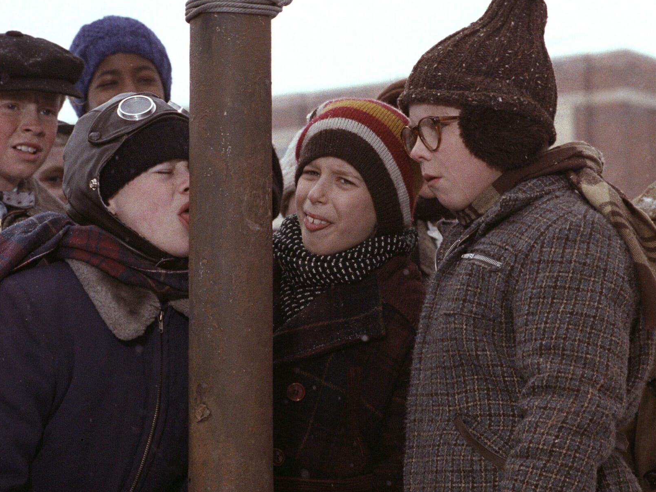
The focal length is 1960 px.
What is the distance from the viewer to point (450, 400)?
3.99 m

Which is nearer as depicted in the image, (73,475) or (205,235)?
(205,235)

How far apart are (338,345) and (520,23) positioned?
3.05ft

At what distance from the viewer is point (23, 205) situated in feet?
21.8

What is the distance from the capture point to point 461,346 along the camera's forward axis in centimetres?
400

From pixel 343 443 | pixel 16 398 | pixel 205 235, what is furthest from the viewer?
pixel 343 443

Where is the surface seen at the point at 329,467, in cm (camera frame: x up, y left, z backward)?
(-54, 0, -476)

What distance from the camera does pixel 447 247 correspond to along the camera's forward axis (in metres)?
4.53

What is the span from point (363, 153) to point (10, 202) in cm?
183

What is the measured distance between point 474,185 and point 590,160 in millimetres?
264

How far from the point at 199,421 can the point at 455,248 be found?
144 centimetres

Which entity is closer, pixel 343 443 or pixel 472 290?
pixel 472 290

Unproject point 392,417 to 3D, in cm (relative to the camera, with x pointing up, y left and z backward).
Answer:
(-41, -16, -473)

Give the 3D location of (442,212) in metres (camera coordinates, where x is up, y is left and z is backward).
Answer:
(0.11, -0.37, -6.39)

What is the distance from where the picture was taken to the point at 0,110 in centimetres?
652

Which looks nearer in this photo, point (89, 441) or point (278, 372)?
point (89, 441)

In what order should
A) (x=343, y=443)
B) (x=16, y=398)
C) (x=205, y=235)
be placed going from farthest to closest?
(x=343, y=443) > (x=16, y=398) > (x=205, y=235)

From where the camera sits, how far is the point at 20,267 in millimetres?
4021

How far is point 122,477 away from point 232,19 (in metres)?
1.41

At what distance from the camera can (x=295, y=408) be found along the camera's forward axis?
4863 millimetres

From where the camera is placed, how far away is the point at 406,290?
197 inches

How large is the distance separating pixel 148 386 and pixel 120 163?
0.55 metres

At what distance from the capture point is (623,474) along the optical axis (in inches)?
155
